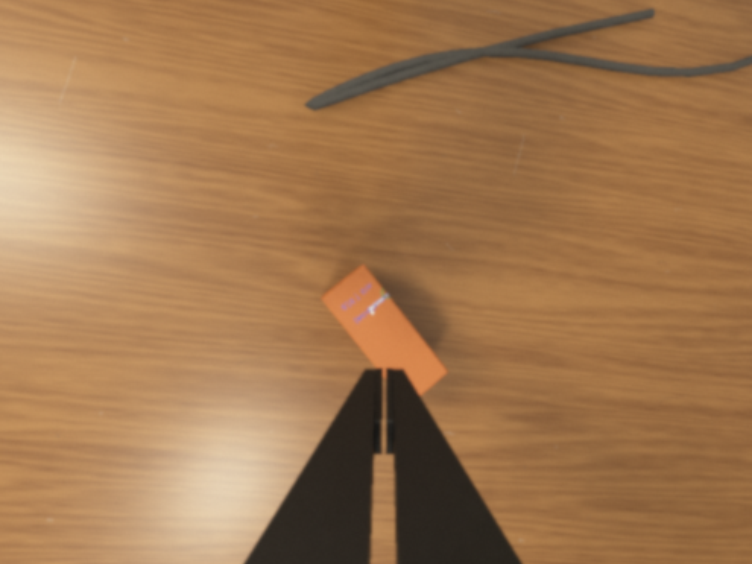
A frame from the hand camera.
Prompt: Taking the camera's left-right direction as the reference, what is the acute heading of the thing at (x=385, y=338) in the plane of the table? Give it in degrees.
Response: 52

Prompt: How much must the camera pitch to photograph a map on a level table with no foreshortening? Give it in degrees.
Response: 6

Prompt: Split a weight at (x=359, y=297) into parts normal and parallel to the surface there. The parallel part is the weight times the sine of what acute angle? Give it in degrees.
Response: 0

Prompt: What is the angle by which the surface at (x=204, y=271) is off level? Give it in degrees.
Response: 0

